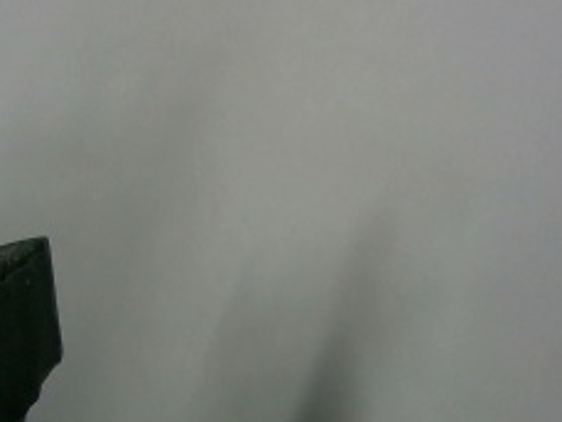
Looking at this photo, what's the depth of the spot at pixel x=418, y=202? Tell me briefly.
Maybe 0.174 m.

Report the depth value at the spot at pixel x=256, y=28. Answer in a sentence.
Its depth is about 0.190 m.

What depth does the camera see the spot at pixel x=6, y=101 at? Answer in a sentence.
I'd say 0.170 m.

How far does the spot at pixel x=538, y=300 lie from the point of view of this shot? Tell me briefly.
Around 0.168 m.

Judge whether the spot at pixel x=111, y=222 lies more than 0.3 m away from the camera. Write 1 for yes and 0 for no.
0

